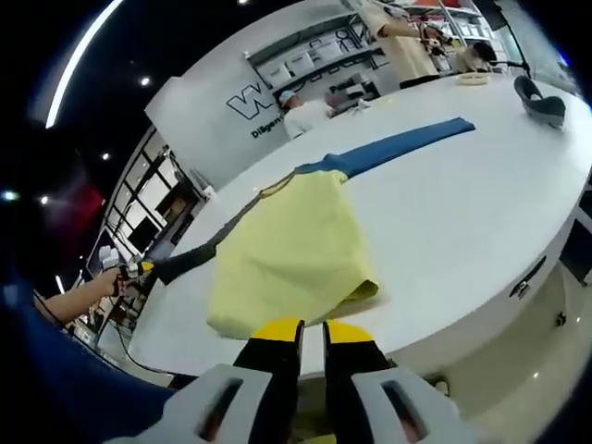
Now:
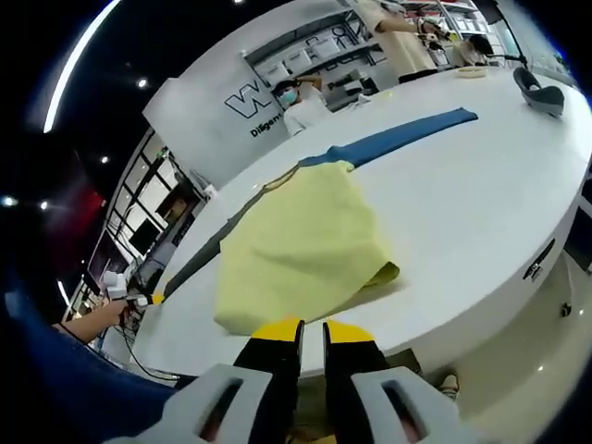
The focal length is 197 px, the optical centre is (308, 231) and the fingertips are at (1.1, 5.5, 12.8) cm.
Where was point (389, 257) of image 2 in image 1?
[369, 274]
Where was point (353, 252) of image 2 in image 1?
[338, 266]
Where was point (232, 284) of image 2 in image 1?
[225, 289]
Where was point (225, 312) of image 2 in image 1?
[217, 315]
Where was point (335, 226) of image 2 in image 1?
[323, 238]
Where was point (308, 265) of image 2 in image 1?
[296, 276]
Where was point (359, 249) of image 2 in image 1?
[343, 263]
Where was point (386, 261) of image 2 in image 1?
[364, 278]
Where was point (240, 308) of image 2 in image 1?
[232, 313]
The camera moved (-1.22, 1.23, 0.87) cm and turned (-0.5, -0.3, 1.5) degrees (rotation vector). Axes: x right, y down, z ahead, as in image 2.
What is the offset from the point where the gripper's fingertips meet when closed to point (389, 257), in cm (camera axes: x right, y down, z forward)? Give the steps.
Match in image 1: (369, 274)
Lens distortion: too large to triangulate
Depth ≈ 14.0 cm
Right of the camera ≈ 6.2 cm
Down from the camera ≈ 1.9 cm
From the fingertips = (right, down, depth) - fingertips = (6.2, 1.9, 14.0) - (1.1, 5.5, 12.8) = (5.1, -3.6, 1.2) cm
Between the fingers? no
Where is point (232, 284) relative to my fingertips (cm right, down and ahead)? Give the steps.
Match in image 1: (225, 289)
Lens distortion: small
Corrected for the turn = (225, 289) rotated by (0.5, 0.3, -1.5) degrees = (228, 289)
Disparity in y = 289 - 284 = 5 px, too small to triangulate
Depth ≈ 26.6 cm
Right of the camera ≈ -11.1 cm
Down from the camera ≈ 7.7 cm
From the fingertips = (right, down, depth) - fingertips = (-11.1, 7.7, 26.6) - (1.1, 5.5, 12.8) = (-12.2, 2.2, 13.8) cm
Between the fingers? no
